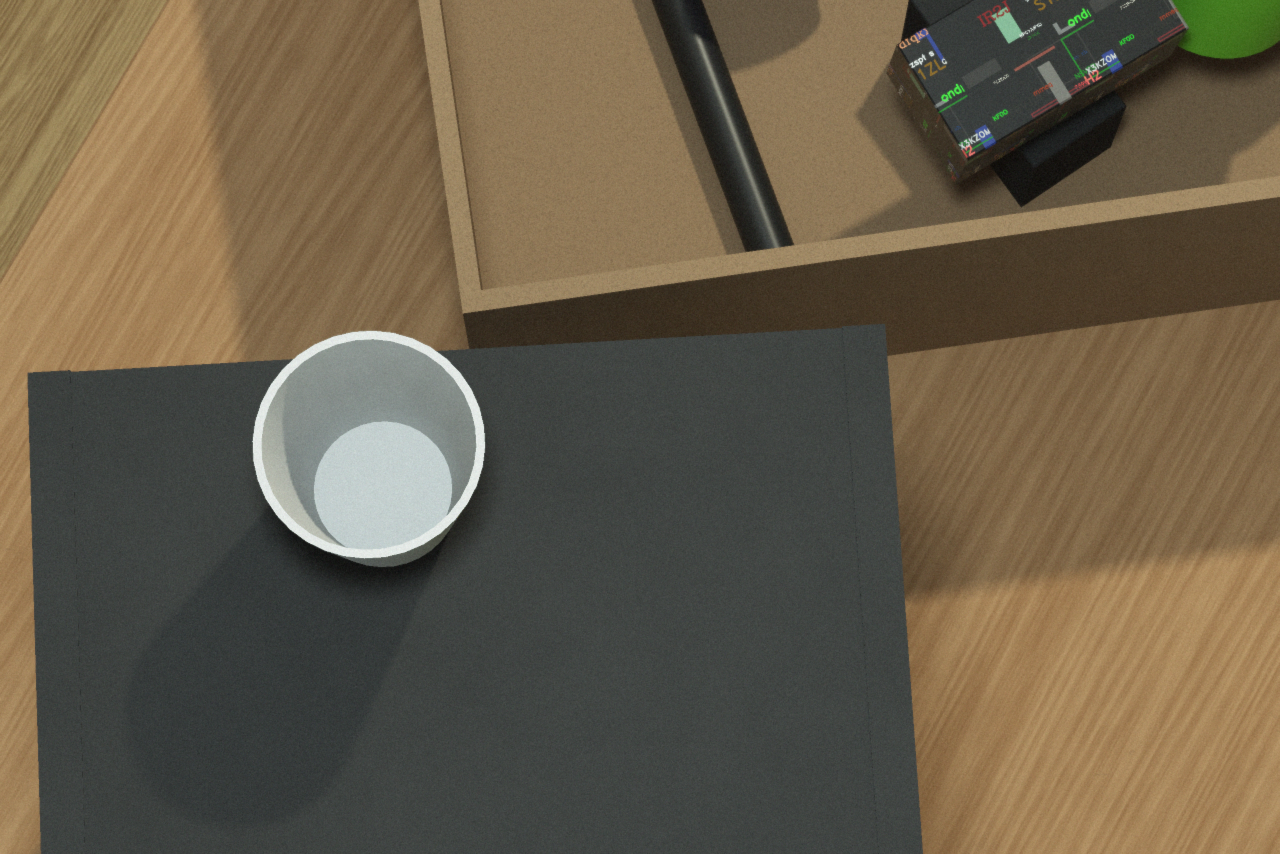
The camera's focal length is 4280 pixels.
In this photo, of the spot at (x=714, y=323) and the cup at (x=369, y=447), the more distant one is the spot at (x=714, y=323).
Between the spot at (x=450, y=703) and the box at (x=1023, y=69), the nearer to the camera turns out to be the spot at (x=450, y=703).
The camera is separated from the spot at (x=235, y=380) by 158 cm.
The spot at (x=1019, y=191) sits 221 cm from the camera.
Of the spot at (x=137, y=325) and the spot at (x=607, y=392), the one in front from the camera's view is the spot at (x=607, y=392).
